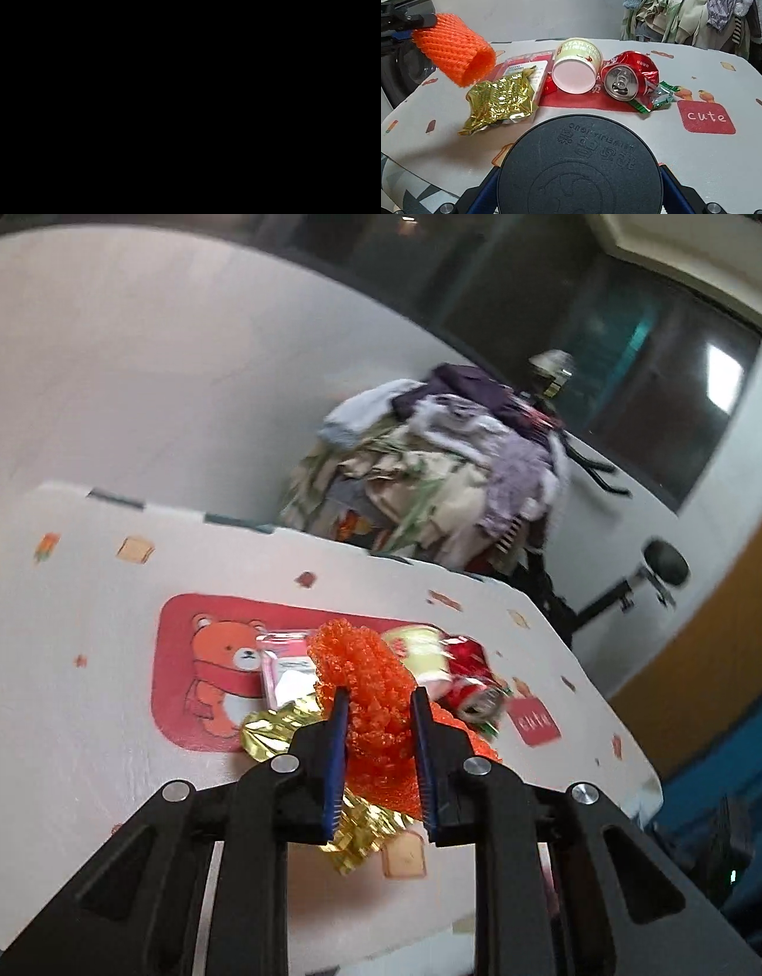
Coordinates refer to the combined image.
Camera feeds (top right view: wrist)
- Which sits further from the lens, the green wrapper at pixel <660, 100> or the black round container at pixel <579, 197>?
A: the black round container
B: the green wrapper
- B
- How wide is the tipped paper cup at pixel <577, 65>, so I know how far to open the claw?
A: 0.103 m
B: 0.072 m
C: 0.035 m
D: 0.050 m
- B
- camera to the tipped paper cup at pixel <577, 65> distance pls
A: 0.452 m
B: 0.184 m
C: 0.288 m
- C
